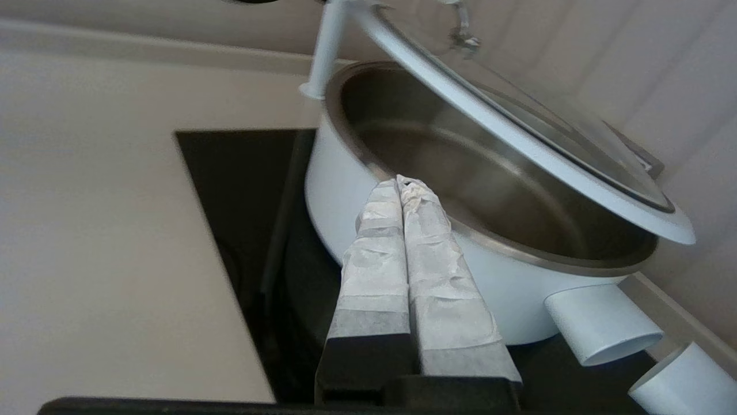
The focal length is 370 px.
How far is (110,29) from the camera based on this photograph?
1.630ft

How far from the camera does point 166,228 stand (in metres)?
0.30

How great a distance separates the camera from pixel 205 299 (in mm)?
263

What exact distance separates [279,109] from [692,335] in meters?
0.54

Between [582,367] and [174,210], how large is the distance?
1.230 ft

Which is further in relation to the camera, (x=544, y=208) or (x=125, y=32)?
(x=125, y=32)

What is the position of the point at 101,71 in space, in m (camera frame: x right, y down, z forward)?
(-0.329, -0.166, 0.446)

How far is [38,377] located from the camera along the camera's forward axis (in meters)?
0.20

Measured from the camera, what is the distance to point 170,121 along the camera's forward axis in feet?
1.35

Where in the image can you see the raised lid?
(517, 139)

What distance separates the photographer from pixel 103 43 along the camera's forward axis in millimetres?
462

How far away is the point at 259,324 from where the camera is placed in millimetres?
261

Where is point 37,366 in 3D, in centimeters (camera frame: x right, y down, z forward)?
(-18.5, 8.8, 20.2)

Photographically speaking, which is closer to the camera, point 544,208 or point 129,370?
point 129,370

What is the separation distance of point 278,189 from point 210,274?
124 mm

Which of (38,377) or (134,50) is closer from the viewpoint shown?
(38,377)

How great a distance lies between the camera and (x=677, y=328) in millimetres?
368

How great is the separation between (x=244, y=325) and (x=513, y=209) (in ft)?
1.07
